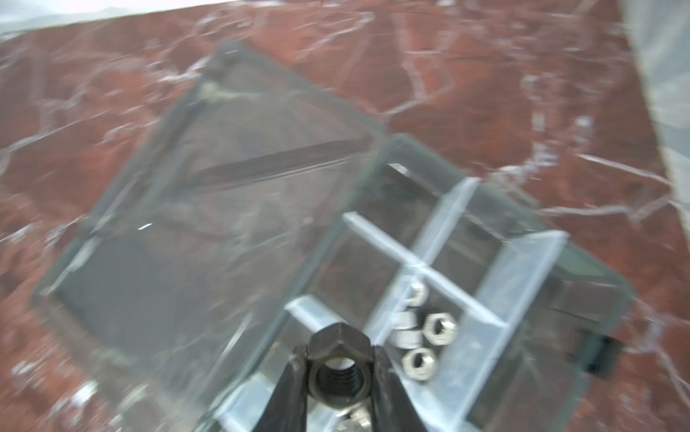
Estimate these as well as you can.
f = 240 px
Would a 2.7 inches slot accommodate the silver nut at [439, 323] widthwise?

yes

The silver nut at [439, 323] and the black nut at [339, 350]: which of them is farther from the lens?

silver nut

